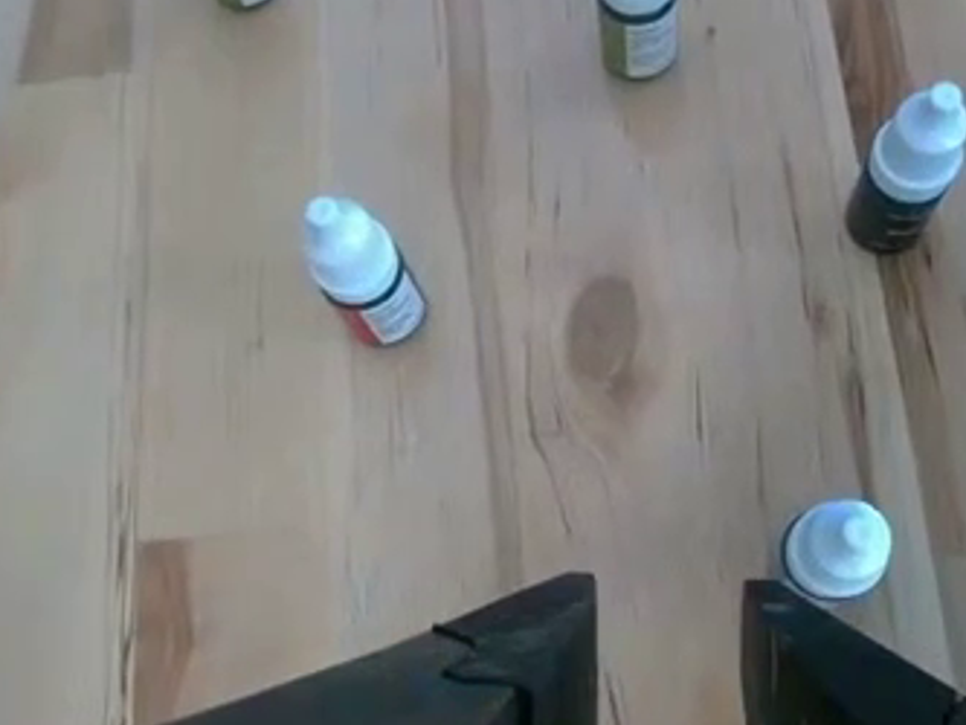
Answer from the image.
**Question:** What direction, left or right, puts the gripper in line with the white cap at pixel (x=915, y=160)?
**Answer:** right

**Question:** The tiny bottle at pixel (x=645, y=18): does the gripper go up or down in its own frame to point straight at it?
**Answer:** up

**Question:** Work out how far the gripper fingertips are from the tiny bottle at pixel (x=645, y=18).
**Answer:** about 0.157 metres

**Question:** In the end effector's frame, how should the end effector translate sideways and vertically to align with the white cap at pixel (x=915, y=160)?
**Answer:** right: 0.054 metres, up: 0.045 metres

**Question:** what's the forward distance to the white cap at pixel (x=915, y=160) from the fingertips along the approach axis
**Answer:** about 0.099 metres

